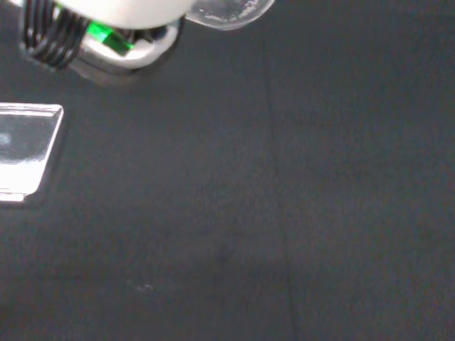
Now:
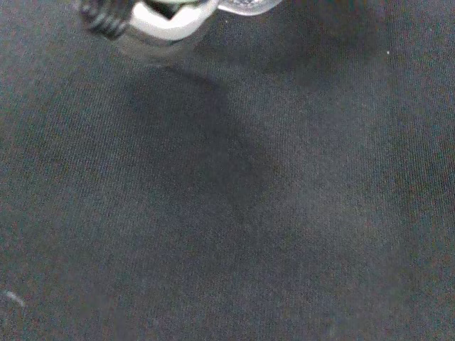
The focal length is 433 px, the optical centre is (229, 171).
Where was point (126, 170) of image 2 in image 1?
[181, 237]
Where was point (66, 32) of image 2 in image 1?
[149, 187]
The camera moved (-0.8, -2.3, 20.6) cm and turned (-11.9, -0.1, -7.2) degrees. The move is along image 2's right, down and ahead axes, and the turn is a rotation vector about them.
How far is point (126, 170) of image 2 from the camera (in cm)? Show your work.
Match in image 1: (181, 237)
Lens distortion: small
Corrected for the turn = (181, 237) rotated by (11.9, 0.1, 7.2) degrees = (180, 140)
Parallax in x = 180 - 126 = 54 px
Pixels from centre = 180 - 229 = -49 px
Depth = (focal length * move right - pixels from centre * move ahead) / parallax = (433 * (-0.8) - (-49) * 20.6) / 54 = (-346.4 - (-1009.4)) / 54 = 663 / 54 = 12.3 cm
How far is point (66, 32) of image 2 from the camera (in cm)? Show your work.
Match in image 1: (149, 187)
Lens distortion: small
Corrected for the turn = (149, 187) rotated by (11.9, 0.1, 7.2) degrees = (153, 86)
Parallax in x = 153 - 66 = 87 px
Pixels from centre = 153 - 229 = -76 px
Depth = (focal length * move right - pixels from centre * move ahead) / parallax = (433 * (-0.8) - (-76) * 20.6) / 87 = (-346.4 - (-1565.6)) / 87 = 1219.2 / 87 = 14.0 cm
